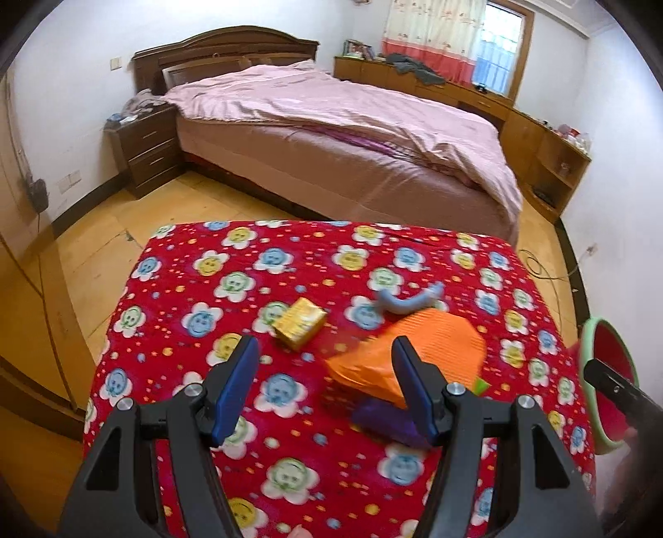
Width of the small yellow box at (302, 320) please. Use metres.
about 0.043 m
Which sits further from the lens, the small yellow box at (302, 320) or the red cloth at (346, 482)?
the small yellow box
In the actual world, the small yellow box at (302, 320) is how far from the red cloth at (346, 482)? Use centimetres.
about 14.1 cm
